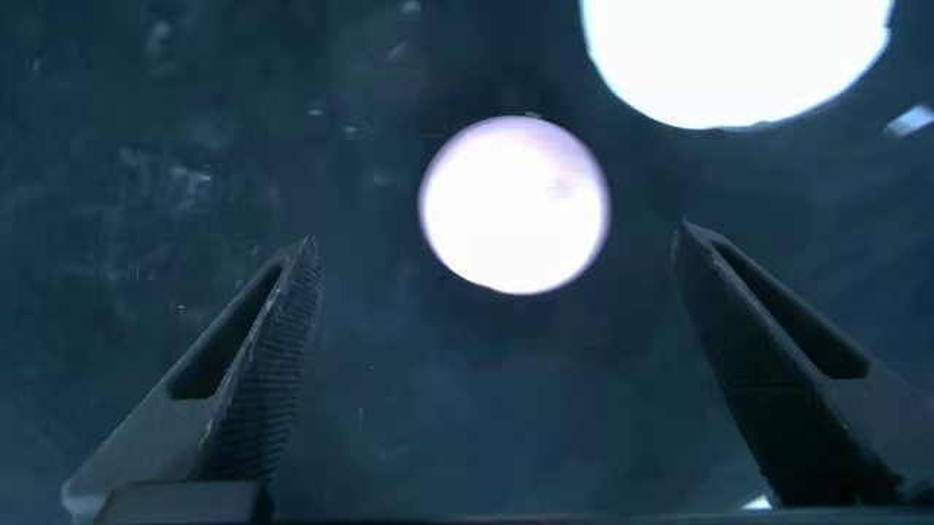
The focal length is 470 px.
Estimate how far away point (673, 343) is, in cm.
24.7
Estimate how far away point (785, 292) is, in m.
0.095
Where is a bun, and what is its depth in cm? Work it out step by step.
Pixel: (514, 204)
Endpoints: (432, 161), (599, 248)
Apparent size = sqrt((599 - 432)^2 + (248 - 161)^2) = 188 px
Real size: about 7.2 cm
Depth = focal length * real size / apparent size = 470 * 7.2 / 188 = 18.0 cm
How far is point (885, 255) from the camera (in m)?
0.250
